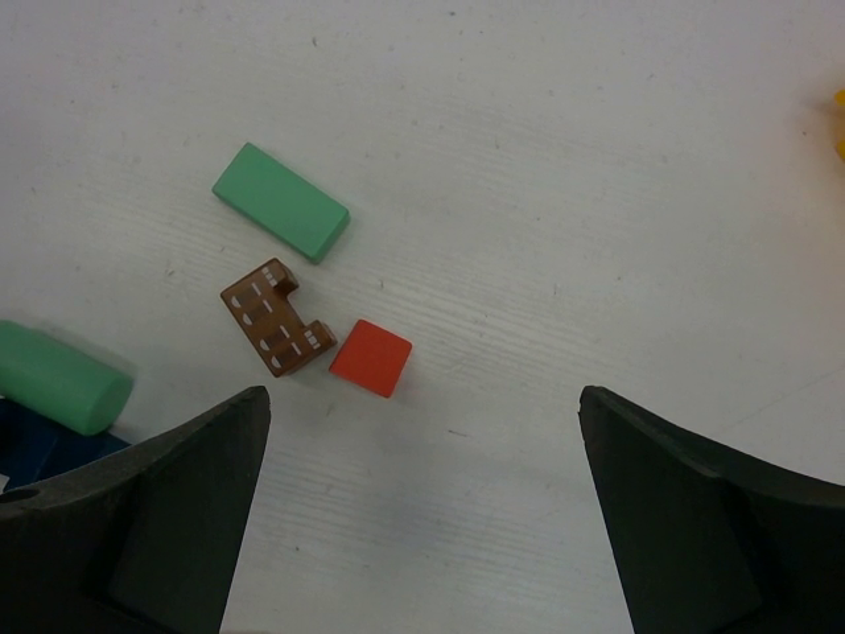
- Give the depth of the block located at (256,185) relative to the camera. Give it in meters. Answer in a sentence.
- The z-distance from the camera to the block located at (256,185) is 0.232 metres.
- Is the block located at (256,185)'s width bigger than 0.06 metres?
- Nope.
- Tell me the actual length of the block located at (256,185). Give it in meters. Answer in a sentence.
- The true length of the block located at (256,185), not its pixel size, is 0.057 metres.
